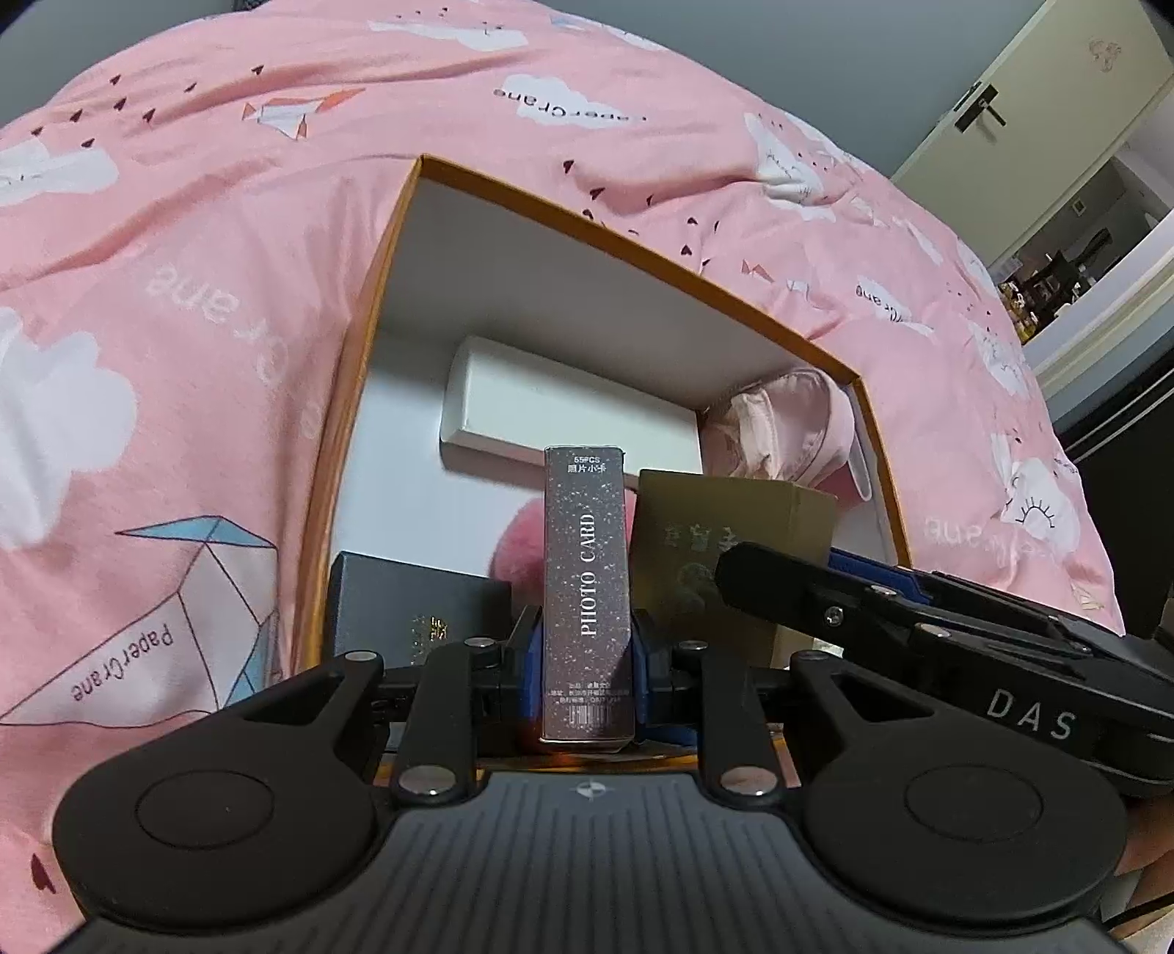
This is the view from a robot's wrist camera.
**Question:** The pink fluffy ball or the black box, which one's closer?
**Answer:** black box

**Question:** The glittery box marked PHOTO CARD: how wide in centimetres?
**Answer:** 2.2

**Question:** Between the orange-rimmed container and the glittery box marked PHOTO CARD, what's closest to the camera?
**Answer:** glittery box marked PHOTO CARD

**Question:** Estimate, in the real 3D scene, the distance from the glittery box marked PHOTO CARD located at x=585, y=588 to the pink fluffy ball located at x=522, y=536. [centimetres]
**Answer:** 10.6

